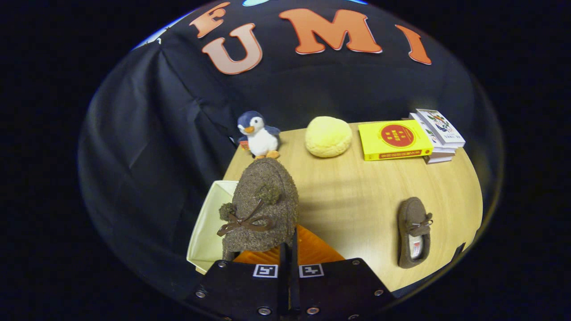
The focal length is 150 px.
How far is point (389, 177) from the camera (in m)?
0.374
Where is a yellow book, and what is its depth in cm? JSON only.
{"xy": [395, 139], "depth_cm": 39.9}
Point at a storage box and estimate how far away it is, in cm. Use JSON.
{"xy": [207, 223], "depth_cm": 30.4}
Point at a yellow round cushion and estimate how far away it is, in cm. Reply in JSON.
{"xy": [328, 136], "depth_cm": 43.5}
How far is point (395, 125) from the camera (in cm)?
43.0
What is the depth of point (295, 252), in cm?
8.8
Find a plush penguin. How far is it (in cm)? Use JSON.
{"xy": [258, 133], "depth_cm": 52.4}
